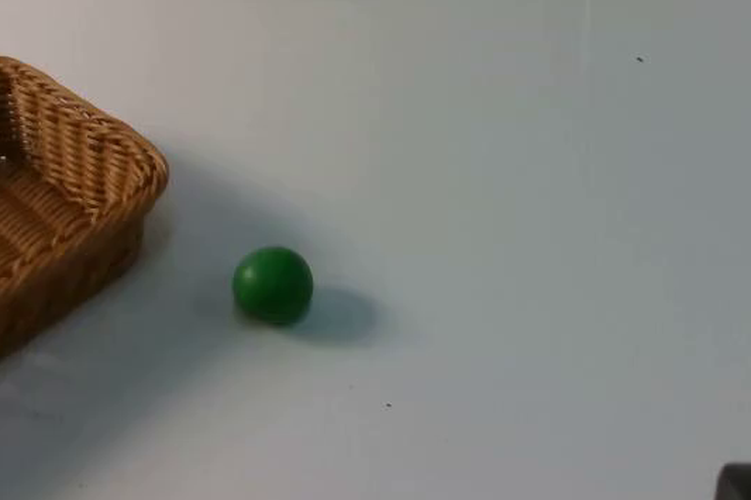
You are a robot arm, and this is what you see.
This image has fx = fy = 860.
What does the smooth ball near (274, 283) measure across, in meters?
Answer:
Best guess: 0.045m.
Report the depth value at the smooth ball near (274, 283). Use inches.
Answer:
18.8in.
